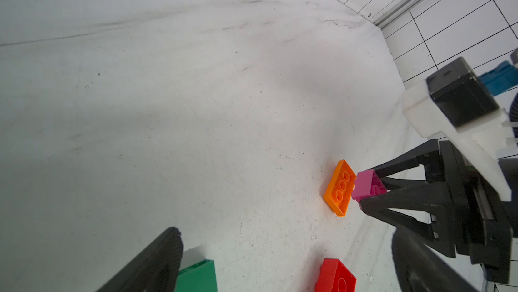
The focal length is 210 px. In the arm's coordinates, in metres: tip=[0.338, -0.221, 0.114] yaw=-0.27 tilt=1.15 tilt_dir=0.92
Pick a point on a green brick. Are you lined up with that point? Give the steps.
Green brick: pixel (197, 282)
Going straight down, the gripper lands at: (202, 243)
Error right in the picture ≈ -0.003 m
Error up in the picture ≈ -0.022 m
Picture right, in the arm's axes = (cos(yaw), sin(yaw)) = (cos(-0.27), sin(-0.27)) = (0.964, -0.267)
Picture up, in the arm's axes = (-sin(yaw), cos(yaw)) = (0.267, 0.964)
Move = error right × picture right + error up × picture up = -0.003 × (0.964, -0.267) + (-0.022) × (0.267, 0.964) = (-0.009, -0.020) m
New position = tip + move = (0.338, -0.221) + (-0.009, -0.020) = (0.329, -0.241) m
Length of the move = √((-0.009)² + (-0.020)²) = 0.022 m
Lined up (within 0.02 m)? 0.022 ≥ 0.02, so no
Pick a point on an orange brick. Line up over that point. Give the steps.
Orange brick: pixel (340, 188)
Going straight down, the gripper lands at: (202, 243)
Error right in the picture ≈ 0.161 m
Error up in the picture ≈ 0.059 m
Picture right, in the arm's axes = (cos(yaw), sin(yaw)) = (cos(-0.27), sin(-0.27)) = (0.964, -0.267)
Picture up, in the arm's axes = (-sin(yaw), cos(yaw)) = (0.267, 0.964)
Move = error right × picture right + error up × picture up = 0.161 × (0.964, -0.267) + 0.059 × (0.267, 0.964) = (0.171, 0.014) m
New position = tip + move = (0.338, -0.221) + (0.171, 0.014) = (0.509, -0.207) m
Length of the move = √(0.171² + 0.014²) = 0.172 m
Lined up to begin with (within 0.02 m)? 0.172 ≥ 0.02, so no
